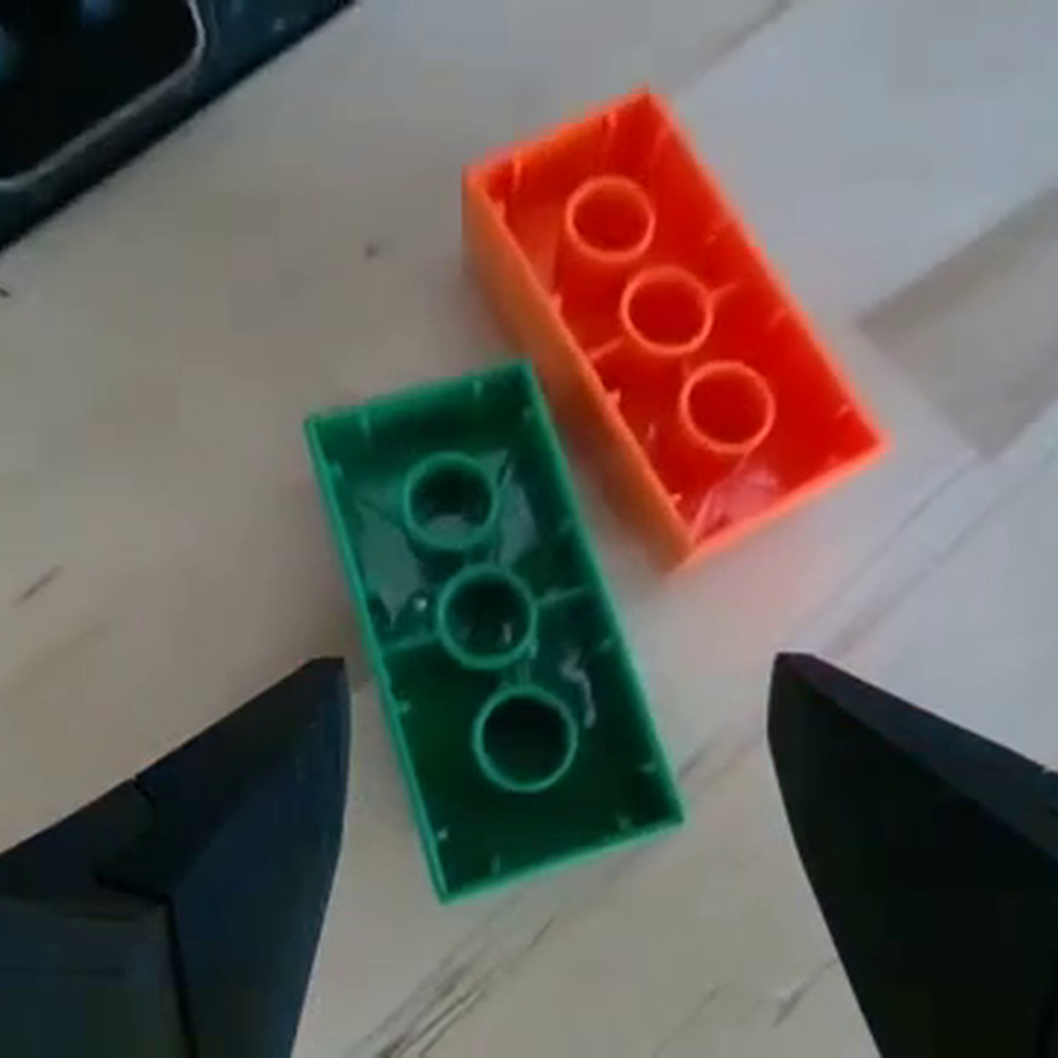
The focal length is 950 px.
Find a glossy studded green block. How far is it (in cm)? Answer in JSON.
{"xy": [536, 774], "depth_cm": 12.1}
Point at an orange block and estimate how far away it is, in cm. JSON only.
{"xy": [692, 377], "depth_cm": 13.1}
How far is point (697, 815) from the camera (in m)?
0.140
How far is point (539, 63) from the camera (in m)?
0.171
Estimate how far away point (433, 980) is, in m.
0.134
